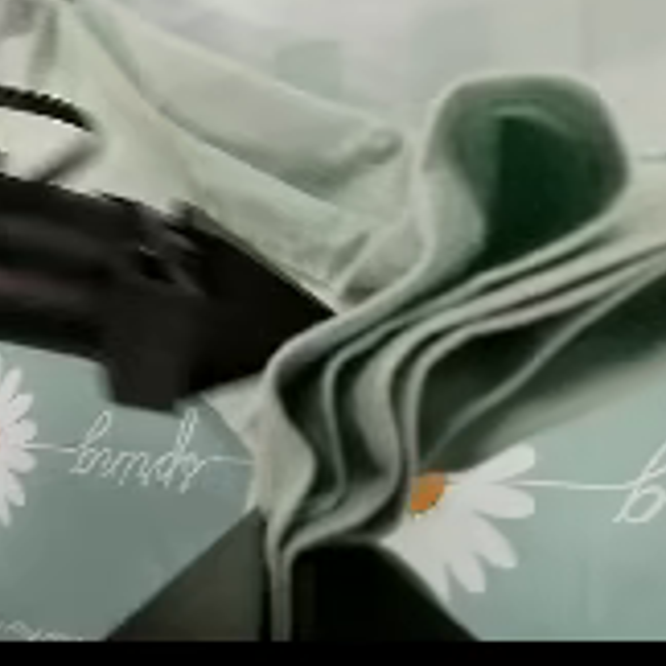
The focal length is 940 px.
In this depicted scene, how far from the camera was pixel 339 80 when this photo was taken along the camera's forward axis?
46.5cm

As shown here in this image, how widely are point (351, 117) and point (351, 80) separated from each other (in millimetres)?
19

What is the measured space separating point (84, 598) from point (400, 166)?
30.4cm

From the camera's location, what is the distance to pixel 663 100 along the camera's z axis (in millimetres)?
379

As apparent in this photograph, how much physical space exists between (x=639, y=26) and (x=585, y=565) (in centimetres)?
21.6

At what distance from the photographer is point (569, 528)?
1.273ft

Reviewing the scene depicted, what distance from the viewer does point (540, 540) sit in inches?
15.52

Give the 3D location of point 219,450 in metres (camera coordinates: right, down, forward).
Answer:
(-0.059, 0.061, 0.487)

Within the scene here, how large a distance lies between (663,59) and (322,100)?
16.0 centimetres

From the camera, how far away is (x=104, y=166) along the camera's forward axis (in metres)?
0.531

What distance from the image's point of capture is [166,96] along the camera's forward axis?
0.506 metres

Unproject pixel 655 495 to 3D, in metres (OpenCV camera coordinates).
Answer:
(0.124, 0.063, 0.371)

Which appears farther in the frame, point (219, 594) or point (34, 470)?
point (34, 470)

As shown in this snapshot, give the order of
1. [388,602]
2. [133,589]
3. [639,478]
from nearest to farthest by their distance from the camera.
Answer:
[388,602] < [639,478] < [133,589]

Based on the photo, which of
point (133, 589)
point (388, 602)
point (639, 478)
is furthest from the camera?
point (133, 589)

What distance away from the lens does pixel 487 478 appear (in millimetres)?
409

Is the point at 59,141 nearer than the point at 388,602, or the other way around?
the point at 388,602

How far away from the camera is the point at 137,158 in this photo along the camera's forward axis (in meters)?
0.515

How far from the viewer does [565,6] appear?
0.403 m

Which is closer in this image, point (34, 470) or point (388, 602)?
point (388, 602)

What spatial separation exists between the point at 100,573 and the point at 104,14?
323mm

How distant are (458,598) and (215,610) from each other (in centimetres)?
29.3

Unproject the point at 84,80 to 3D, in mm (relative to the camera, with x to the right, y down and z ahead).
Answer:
(-144, -147, 541)
